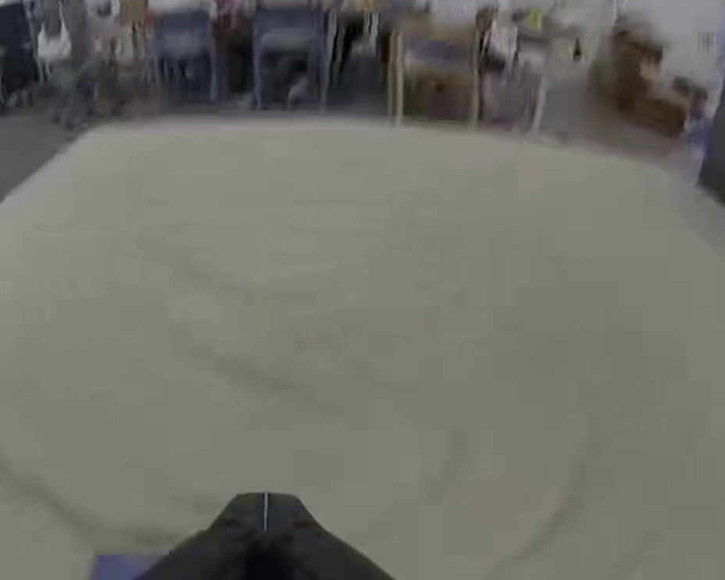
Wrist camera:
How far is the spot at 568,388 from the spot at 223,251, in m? 0.545 metres.
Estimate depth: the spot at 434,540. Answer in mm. 356 millimetres.
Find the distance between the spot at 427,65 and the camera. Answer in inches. 103.3 inches.
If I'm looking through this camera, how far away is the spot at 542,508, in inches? 15.3 inches.
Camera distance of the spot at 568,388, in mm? 525 millimetres.
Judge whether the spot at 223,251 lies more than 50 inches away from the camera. Nope.
